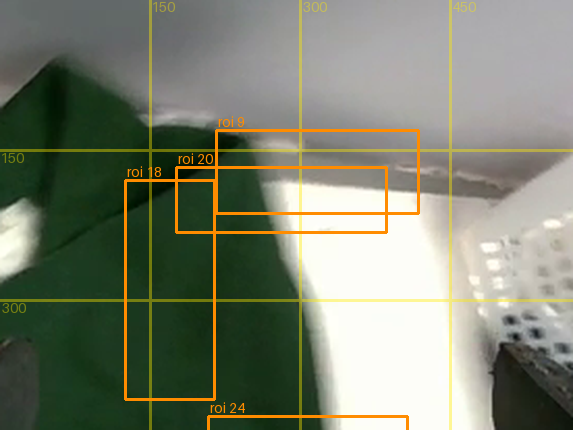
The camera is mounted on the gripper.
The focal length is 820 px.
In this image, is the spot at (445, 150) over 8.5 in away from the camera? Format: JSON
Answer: {"value": true}
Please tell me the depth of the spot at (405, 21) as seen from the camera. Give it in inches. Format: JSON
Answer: {"value_in": 10.7}
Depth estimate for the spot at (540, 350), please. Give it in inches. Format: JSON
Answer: {"value_in": 17.2}
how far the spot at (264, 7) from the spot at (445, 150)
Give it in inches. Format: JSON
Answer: {"value_in": 9.2}
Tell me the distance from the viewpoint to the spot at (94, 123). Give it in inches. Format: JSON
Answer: {"value_in": 10.4}
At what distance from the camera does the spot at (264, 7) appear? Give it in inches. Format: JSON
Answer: {"value_in": 9.4}
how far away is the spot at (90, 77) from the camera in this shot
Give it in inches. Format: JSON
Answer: {"value_in": 10.1}
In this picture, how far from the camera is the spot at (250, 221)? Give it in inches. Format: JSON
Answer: {"value_in": 11.6}
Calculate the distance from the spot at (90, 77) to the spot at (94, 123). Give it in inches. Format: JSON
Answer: {"value_in": 0.6}
